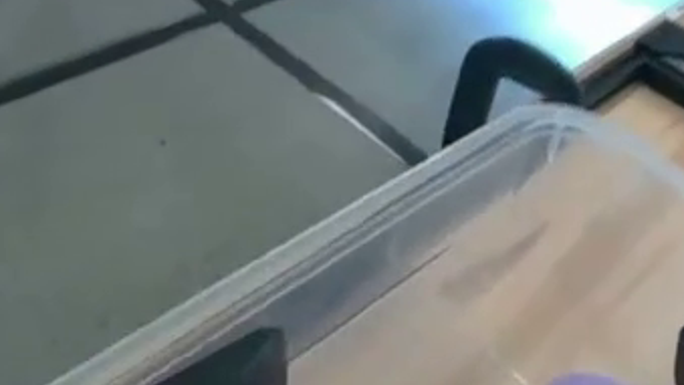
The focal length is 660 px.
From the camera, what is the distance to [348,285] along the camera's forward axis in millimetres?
218

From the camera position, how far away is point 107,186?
1.583m

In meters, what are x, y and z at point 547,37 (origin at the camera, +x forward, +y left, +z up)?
(2.203, -0.707, 0.532)

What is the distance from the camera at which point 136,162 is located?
164.7 cm

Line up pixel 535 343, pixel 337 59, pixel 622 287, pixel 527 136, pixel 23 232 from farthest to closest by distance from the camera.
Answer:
pixel 337 59, pixel 23 232, pixel 622 287, pixel 535 343, pixel 527 136

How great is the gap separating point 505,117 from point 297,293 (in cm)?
11.1

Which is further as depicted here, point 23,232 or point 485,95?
point 23,232

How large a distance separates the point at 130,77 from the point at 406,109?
0.751 metres

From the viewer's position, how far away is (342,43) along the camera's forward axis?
2.072m

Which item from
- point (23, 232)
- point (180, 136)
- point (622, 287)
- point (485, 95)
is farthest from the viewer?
point (180, 136)

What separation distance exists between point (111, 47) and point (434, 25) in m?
0.987

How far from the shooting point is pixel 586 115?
25.8cm

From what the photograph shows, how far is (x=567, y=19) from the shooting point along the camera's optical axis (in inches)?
90.71

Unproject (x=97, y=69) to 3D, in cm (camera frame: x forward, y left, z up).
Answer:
(189.1, 64.8, 32.7)

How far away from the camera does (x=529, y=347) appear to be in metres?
0.348

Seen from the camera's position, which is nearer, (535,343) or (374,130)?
(535,343)

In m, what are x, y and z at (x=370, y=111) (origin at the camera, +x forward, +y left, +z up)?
(1.847, -0.084, 0.222)

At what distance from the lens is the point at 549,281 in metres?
0.383

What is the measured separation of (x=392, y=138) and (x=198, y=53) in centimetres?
62.7

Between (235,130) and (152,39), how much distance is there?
0.471 meters

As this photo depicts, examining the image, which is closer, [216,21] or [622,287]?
[622,287]

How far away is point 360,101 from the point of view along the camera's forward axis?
1874 millimetres

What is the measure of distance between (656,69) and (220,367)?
1.754 feet
